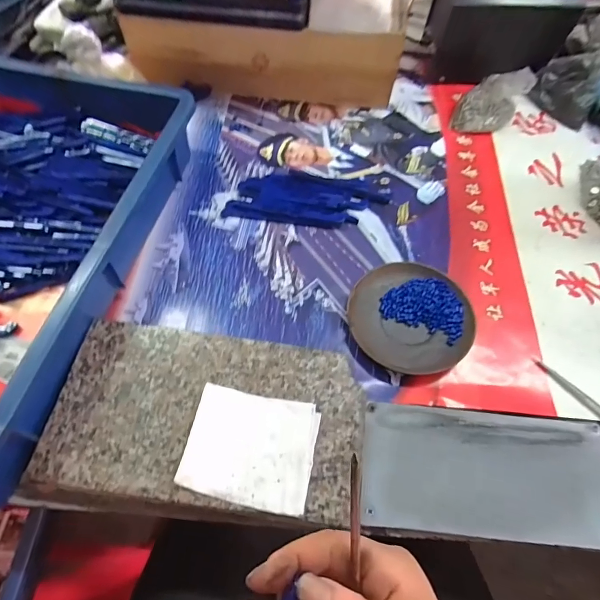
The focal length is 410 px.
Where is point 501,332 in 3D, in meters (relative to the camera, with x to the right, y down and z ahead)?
(0.193, 0.031, 0.390)

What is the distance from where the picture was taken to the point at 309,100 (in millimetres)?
549

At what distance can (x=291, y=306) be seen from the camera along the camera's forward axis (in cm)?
40.0

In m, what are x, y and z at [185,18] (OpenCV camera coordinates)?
(-0.132, -0.325, 0.469)

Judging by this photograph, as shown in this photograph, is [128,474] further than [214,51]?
No

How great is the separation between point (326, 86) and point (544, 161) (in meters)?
0.292

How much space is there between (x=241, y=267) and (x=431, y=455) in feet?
0.815

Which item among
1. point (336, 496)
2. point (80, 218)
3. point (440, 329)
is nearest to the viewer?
point (336, 496)

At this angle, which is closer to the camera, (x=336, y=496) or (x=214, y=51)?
(x=336, y=496)

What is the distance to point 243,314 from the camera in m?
0.395

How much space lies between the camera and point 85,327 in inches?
13.88

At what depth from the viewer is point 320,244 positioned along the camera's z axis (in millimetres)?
439

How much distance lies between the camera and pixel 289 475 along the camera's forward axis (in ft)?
0.982

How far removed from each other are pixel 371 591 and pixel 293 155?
444 mm

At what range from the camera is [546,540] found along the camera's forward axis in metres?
0.301

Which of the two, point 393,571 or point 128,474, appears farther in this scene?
point 128,474

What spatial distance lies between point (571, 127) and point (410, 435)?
1.541ft

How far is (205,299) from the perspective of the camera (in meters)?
0.404

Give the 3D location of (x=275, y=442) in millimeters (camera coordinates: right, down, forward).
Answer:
(-19, 109, 312)

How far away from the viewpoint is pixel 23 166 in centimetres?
44.3

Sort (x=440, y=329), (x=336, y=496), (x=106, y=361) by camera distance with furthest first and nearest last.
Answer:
(x=440, y=329)
(x=106, y=361)
(x=336, y=496)

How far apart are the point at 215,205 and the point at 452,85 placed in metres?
0.379

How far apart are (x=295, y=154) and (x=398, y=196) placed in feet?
0.449
